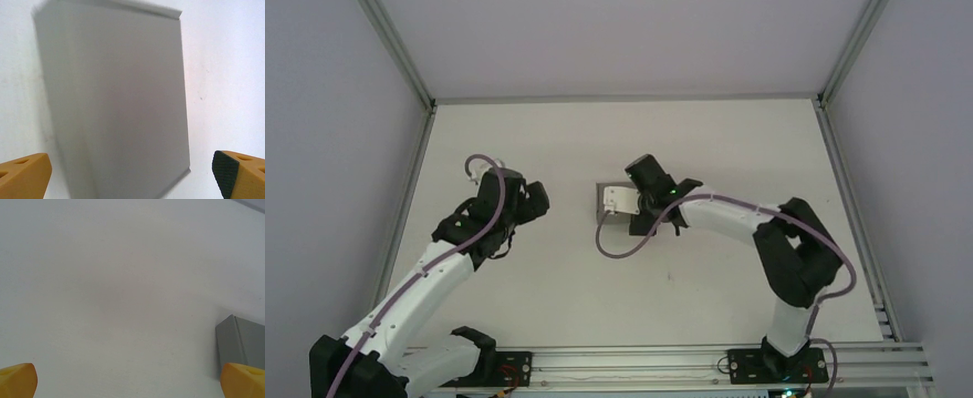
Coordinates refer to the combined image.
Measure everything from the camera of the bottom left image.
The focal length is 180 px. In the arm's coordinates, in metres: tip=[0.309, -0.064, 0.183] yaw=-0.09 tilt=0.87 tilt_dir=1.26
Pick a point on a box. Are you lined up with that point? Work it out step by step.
Box: pixel (248, 344)
Going straight down, the gripper lands at: (101, 375)
Error right in the image ≈ 0.188 m
Error up in the image ≈ 0.039 m
Image right, in the arm's axes = (cos(yaw), sin(yaw)) = (cos(-0.09), sin(-0.09)) = (0.996, -0.090)
Image up, in the arm's axes = (-sin(yaw), cos(yaw)) = (0.090, 0.996)
Move = error right × image right + error up × image up = 0.188 × (0.996, -0.090) + 0.039 × (0.090, 0.996) = (0.191, 0.022) m
Goal = tip + move = (0.309, -0.064) + (0.191, 0.022) = (0.500, -0.042) m
Distance to move = √(0.191² + 0.022²) = 0.192 m
Lined up (within 0.02 m)? 0.192 ≥ 0.02, so no
